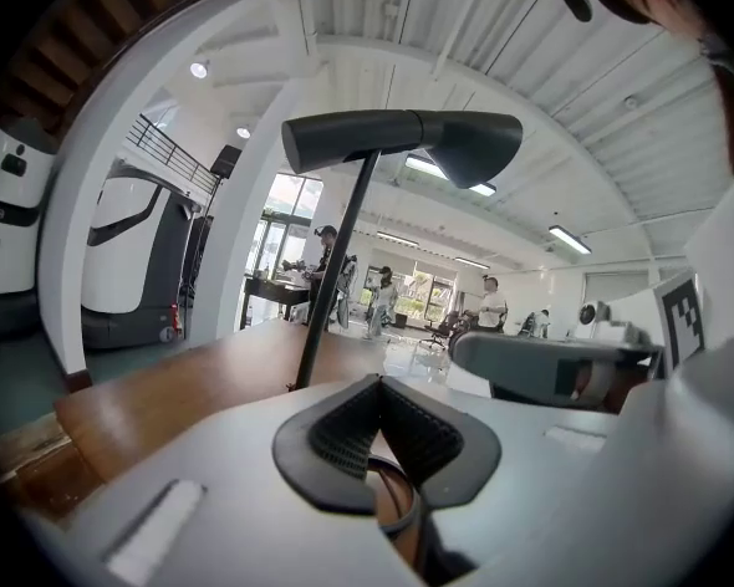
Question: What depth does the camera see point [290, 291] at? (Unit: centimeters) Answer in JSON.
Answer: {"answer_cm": 165.4}

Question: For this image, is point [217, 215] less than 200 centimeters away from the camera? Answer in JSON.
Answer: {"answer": true}

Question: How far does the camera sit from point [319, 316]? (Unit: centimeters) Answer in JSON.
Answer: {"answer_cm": 14.9}

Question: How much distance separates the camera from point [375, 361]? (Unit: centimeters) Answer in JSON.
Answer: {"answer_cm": 77.6}

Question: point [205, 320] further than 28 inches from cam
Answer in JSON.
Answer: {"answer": true}

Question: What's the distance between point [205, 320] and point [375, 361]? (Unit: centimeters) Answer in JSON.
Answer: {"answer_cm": 114.0}

